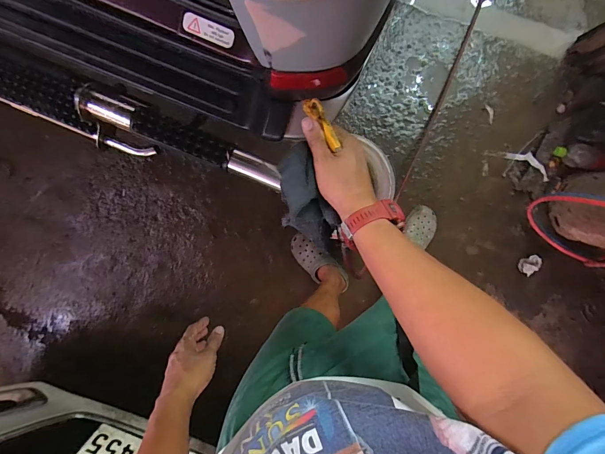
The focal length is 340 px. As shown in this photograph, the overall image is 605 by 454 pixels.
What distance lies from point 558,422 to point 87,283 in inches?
59.48

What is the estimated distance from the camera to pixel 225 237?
131.2cm

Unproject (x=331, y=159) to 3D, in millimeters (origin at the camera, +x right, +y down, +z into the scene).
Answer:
(36, -84, 420)

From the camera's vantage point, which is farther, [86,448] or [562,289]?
[562,289]

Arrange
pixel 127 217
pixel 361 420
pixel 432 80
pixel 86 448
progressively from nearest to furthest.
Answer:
pixel 361 420
pixel 86 448
pixel 432 80
pixel 127 217

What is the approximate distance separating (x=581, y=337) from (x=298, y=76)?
1.48 m

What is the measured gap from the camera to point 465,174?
1.22 m

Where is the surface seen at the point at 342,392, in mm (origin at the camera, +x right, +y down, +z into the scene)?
(44, 180, 367)

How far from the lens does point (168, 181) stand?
1279mm

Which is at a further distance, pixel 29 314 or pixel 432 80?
pixel 29 314

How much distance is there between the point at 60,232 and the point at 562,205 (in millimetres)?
1823

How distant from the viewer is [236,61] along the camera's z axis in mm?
636

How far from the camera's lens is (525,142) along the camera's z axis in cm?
119.2

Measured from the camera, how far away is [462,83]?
117.2 centimetres

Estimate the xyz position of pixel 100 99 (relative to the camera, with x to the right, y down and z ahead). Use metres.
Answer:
(-0.458, -0.288, 0.762)

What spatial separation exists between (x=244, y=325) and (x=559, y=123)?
134.7 cm

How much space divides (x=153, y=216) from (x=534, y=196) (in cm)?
142.1

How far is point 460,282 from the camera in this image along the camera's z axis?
0.33 meters

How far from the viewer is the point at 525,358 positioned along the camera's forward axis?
0.27 m

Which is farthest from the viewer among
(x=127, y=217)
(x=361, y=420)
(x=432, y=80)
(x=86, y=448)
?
(x=127, y=217)

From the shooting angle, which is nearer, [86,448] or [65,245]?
[86,448]

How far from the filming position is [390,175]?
938 millimetres

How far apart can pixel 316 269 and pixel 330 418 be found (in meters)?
0.94
